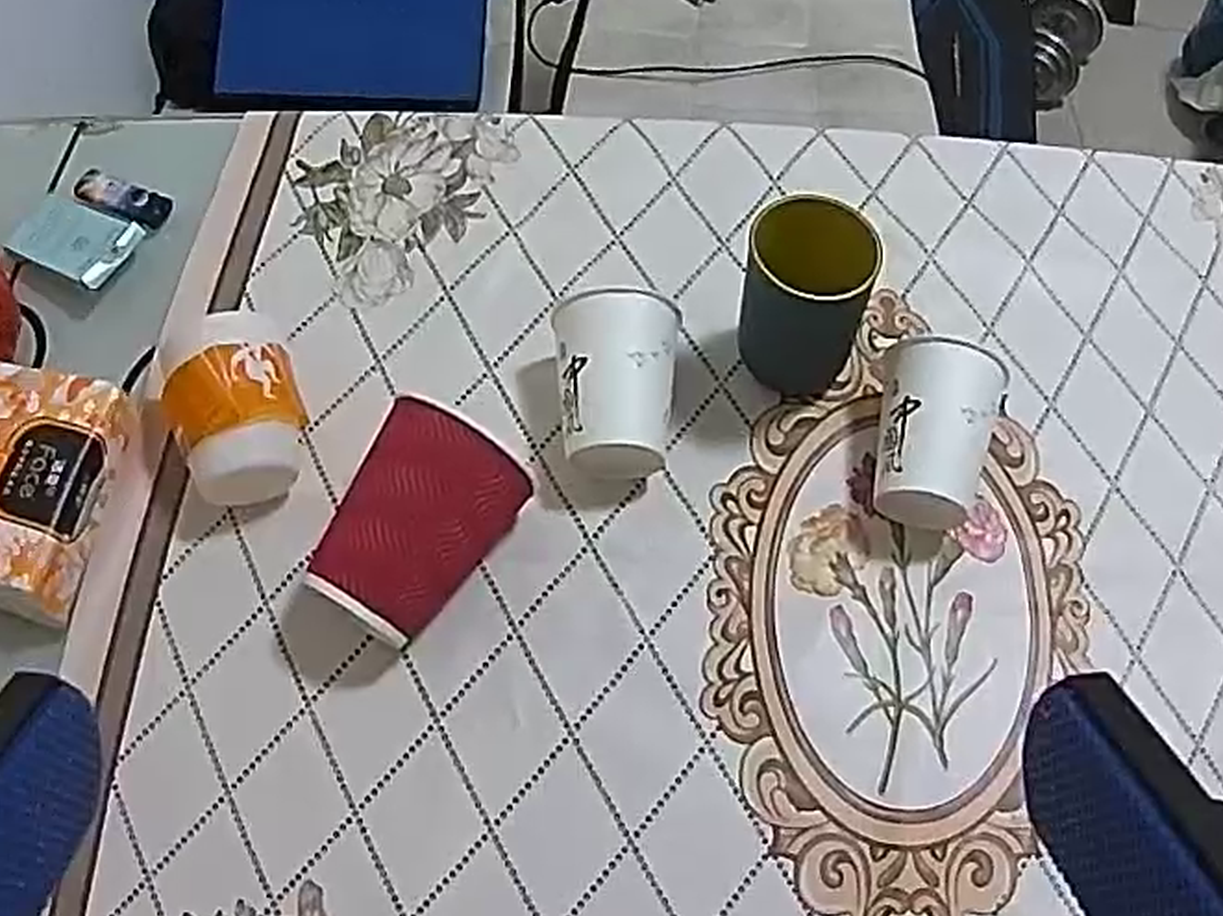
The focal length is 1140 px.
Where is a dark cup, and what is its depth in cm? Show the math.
Pixel: (813, 291)
Opposite edges: (796, 398), (822, 196)
Size in the image = √((822 - 796)² + (398 - 196)²) = 204 px
Real size ≈ 11.1 cm
Depth = focal length · real size / size in the image = 1140 · 11.1 / 204 = 62.0 cm
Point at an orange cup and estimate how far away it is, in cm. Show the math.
Pixel: (232, 411)
Opposite edges: (199, 329), (276, 504)
Size in the image = √((276 - 199)² + (504 - 329)²) = 191 px
Real size ≈ 10.0 cm
Depth = focal length · real size / size in the image = 1140 · 10.0 / 191 = 59.7 cm
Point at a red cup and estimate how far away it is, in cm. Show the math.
Pixel: (417, 511)
Opposite edges: (359, 611), (477, 427)
Size in the image = √((477 - 359)² + (611 - 427)²) = 219 px
Real size ≈ 10.3 cm
Depth = focal length · real size / size in the image = 1140 · 10.3 / 219 = 53.6 cm
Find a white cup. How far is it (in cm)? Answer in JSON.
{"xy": [617, 376], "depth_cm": 57.3}
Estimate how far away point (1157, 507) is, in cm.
57.5
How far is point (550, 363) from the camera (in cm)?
64.9
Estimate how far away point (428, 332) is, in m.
0.663
